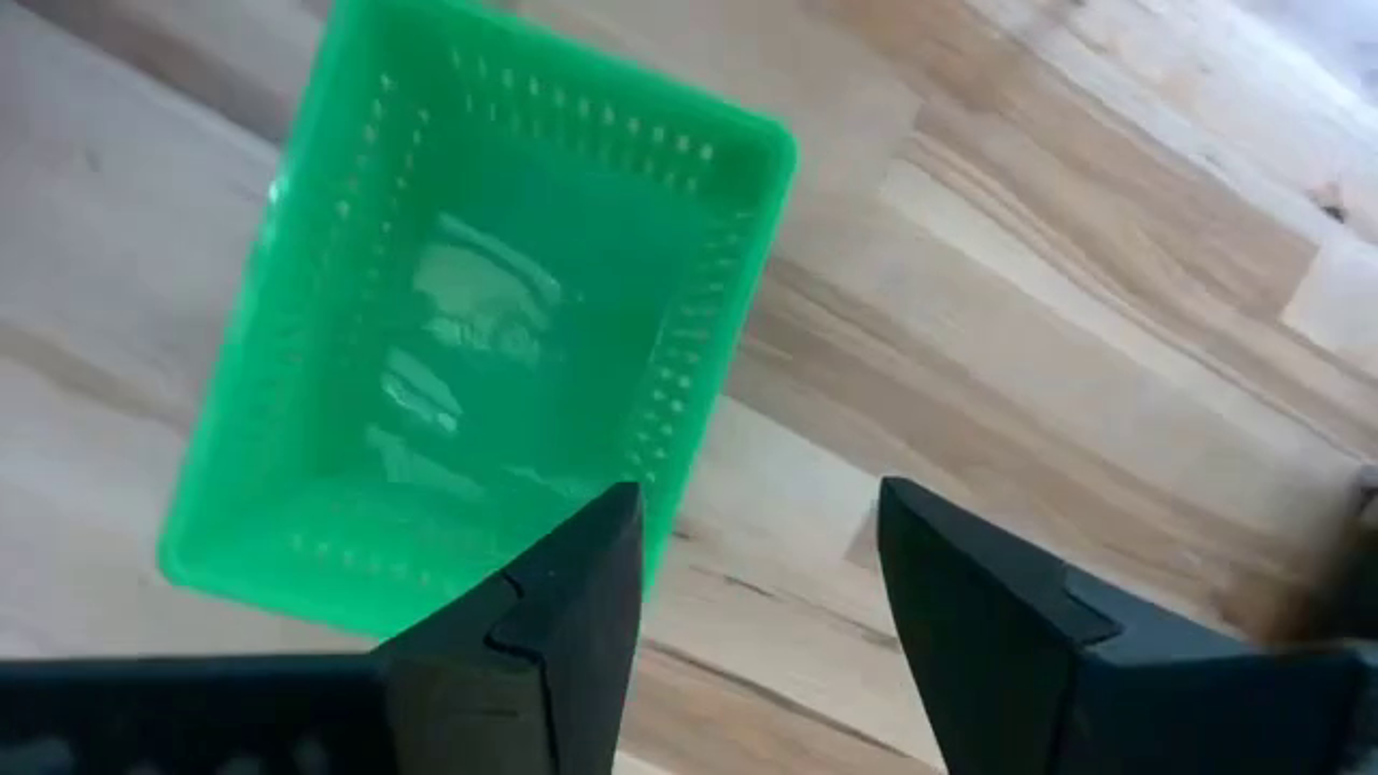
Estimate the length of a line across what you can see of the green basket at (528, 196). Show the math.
Actual span ≈ 15.3 cm
Edges: (378, 634), (579, 45)
Span in pixels = sqrt((579 - 378)^2 + (634 - 45)^2) = 622 px
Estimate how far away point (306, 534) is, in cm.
19.2
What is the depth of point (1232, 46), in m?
0.27
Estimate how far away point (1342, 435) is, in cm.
28.7
